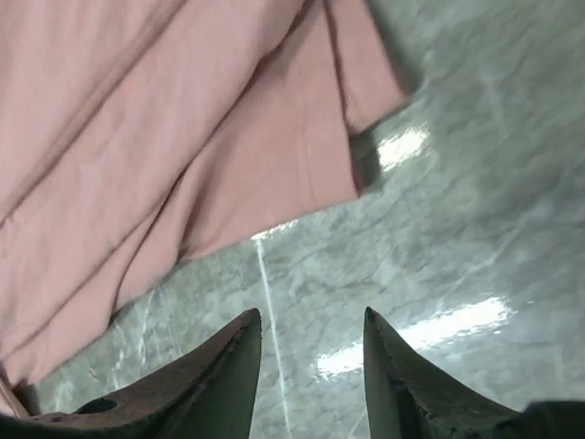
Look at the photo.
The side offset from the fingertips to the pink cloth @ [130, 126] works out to 3.7 inches left.
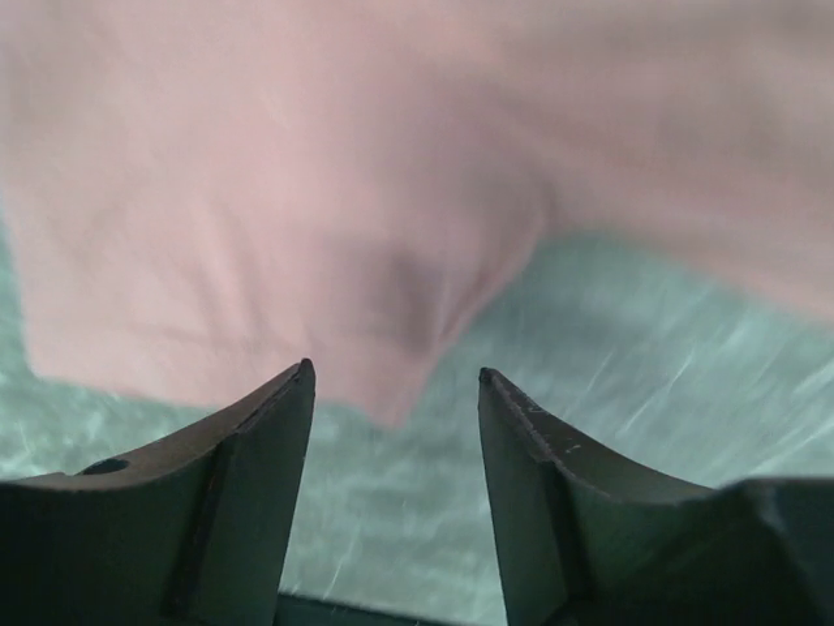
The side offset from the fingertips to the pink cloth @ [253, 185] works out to 2.0 inches left.
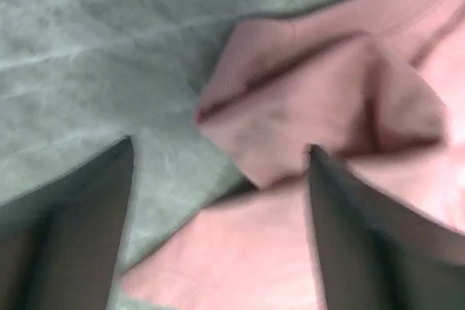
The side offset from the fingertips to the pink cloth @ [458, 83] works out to 4.3 inches right.
